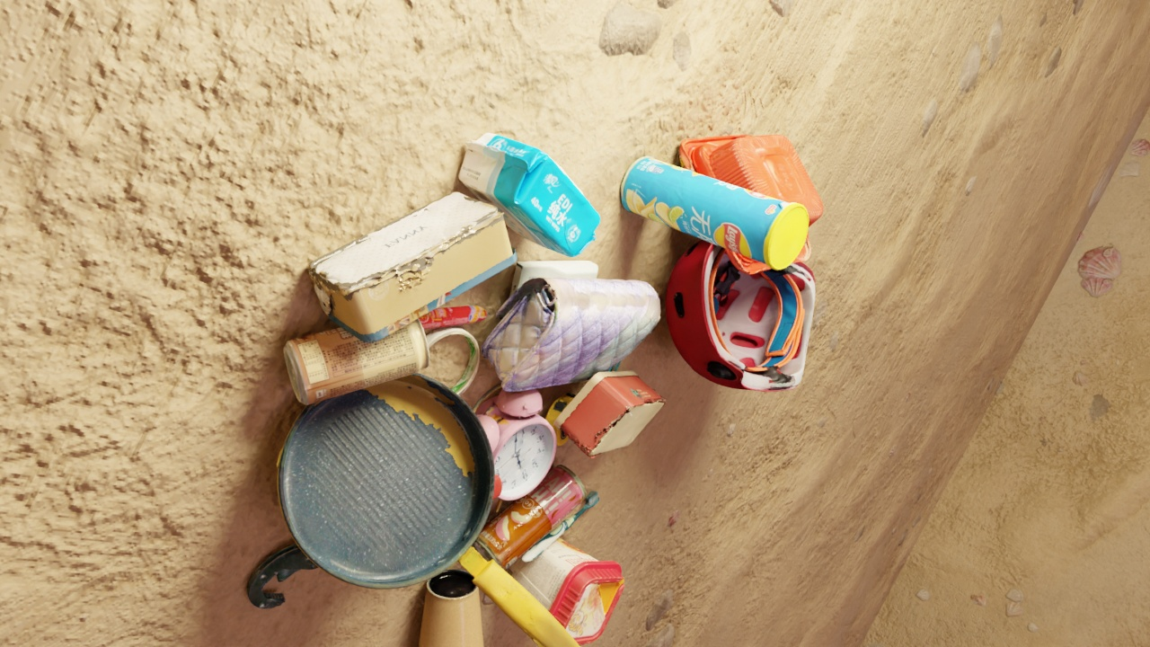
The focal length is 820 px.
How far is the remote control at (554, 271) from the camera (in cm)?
92.1
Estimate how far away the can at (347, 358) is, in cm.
73.1
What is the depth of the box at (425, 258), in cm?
73.6
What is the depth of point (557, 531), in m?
1.07
